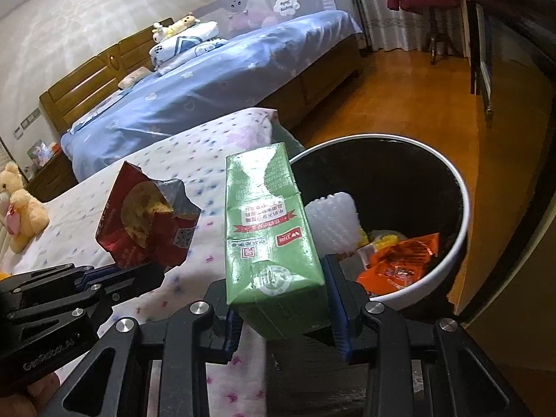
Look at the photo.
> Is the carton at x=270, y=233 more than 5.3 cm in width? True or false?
false
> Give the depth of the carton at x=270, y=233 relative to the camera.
The depth is 3.6 in.
